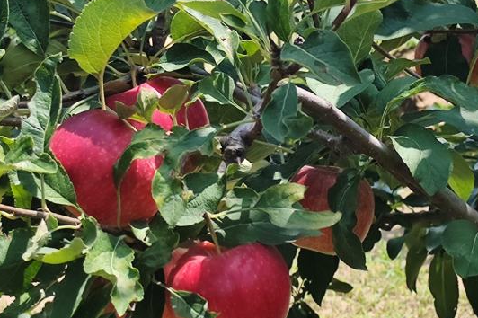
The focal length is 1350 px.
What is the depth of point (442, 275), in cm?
133.1
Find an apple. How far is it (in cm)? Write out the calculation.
Location: (234, 294)
Edge pixels: (167, 285), (290, 298)
Apparent size = sqrt((290 - 167)^2 + (298 - 285)^2) = 124 px
Actual size: about 8.1 cm
Depth = focal length * actual size / apparent size = 1350 * 8.1 / 124 = 88.2 cm
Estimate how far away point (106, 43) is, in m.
0.829
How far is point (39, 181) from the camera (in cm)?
82.0
